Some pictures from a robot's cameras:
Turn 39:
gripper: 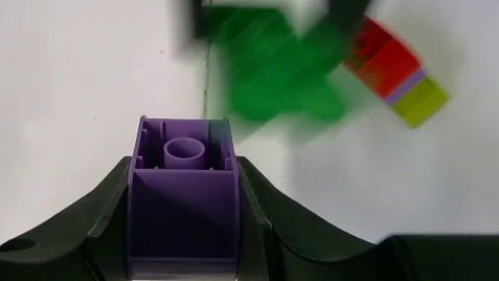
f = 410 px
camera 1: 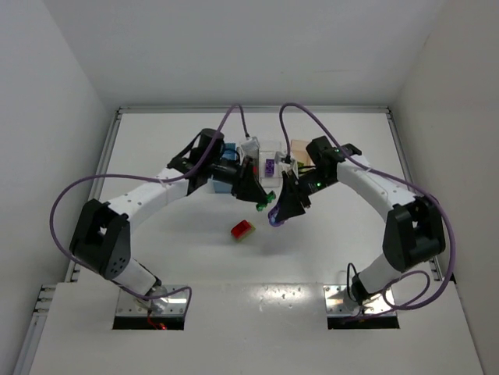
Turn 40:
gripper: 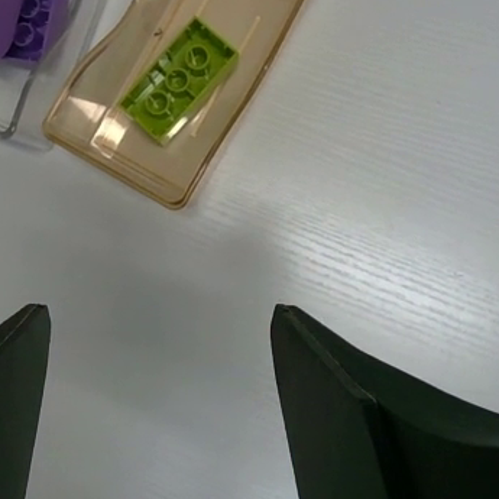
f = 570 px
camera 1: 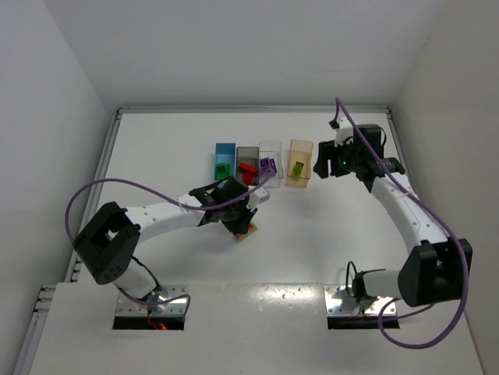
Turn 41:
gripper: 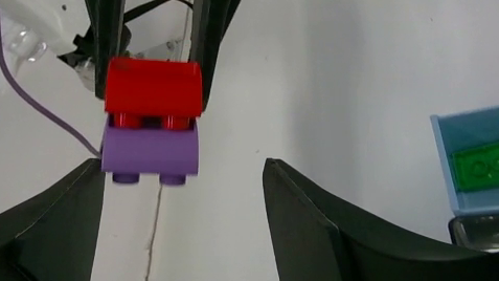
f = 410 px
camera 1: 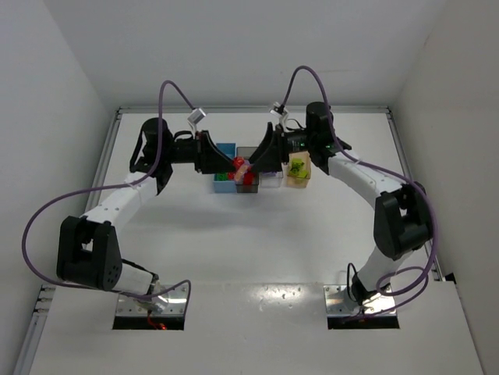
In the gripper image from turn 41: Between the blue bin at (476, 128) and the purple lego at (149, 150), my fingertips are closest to the purple lego.
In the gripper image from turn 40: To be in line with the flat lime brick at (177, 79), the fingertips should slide one centimetre to the right.
